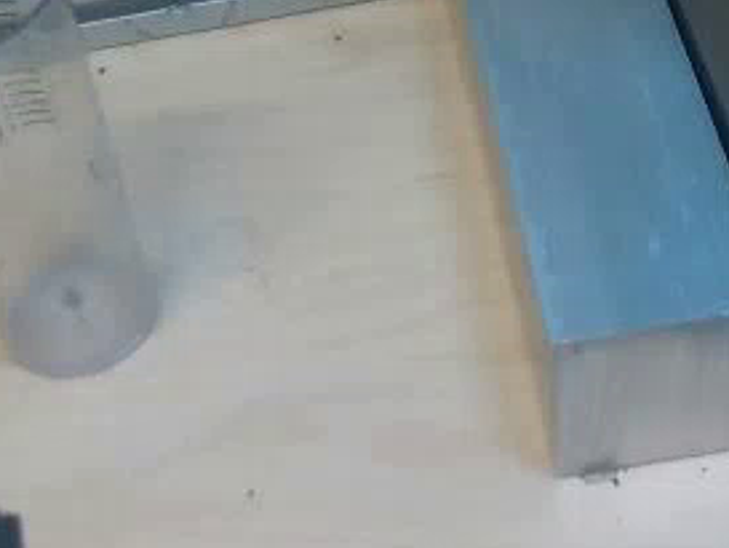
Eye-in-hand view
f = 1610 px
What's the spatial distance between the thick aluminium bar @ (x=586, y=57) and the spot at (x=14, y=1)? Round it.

The distance is about 0.14 m.

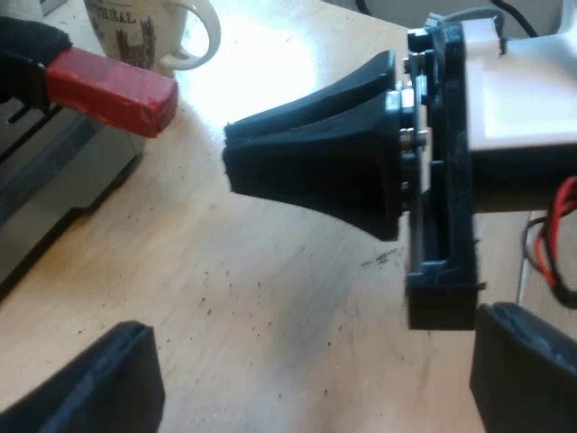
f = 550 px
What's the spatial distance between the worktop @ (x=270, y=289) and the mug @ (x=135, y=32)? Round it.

The distance is about 0.22 m.

